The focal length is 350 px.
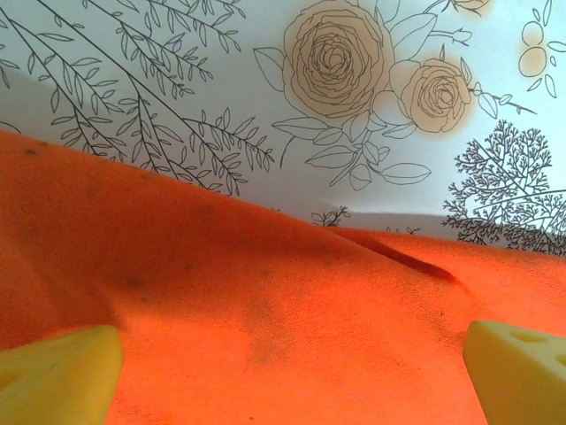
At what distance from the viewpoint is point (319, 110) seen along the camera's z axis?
121 millimetres

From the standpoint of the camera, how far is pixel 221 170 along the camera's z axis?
0.118 meters

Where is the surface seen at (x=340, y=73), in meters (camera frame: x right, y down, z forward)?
(0.019, -0.049, 0.120)

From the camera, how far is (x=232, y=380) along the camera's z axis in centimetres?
12.2

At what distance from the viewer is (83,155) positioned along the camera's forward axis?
0.105 metres

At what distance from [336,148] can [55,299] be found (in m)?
0.106

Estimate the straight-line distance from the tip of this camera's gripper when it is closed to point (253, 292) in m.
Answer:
0.027

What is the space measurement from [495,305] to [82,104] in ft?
0.559

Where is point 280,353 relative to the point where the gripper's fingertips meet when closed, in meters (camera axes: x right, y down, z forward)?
(-0.004, 0.016, 0.028)

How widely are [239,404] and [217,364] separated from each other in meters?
0.020

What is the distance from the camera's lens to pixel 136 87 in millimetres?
108

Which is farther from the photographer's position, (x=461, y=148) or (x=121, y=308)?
(x=461, y=148)

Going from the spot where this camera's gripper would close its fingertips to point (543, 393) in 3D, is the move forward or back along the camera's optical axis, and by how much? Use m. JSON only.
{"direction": "back", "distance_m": 0.027}

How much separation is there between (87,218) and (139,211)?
0.016 metres

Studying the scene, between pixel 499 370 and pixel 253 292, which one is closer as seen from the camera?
pixel 499 370

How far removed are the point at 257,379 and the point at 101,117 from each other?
104 millimetres

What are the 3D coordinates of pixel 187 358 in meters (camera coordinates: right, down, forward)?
(-0.033, 0.049, 0.117)

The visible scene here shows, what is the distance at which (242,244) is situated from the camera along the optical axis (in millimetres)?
114

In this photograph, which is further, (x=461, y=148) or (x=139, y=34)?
(x=461, y=148)

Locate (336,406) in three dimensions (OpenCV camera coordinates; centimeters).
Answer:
(2.0, 7.6, 13.4)

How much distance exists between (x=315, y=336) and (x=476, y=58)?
0.392 feet

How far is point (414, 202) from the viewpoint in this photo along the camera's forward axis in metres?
0.135

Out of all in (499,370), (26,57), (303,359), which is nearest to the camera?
(499,370)

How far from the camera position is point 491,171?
13.9 centimetres

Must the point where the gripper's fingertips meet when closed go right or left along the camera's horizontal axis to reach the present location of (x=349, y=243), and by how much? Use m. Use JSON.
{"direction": "right", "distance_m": 0.021}

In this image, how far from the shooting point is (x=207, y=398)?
0.123 metres

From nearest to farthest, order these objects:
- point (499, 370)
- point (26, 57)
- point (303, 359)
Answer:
point (499, 370)
point (26, 57)
point (303, 359)
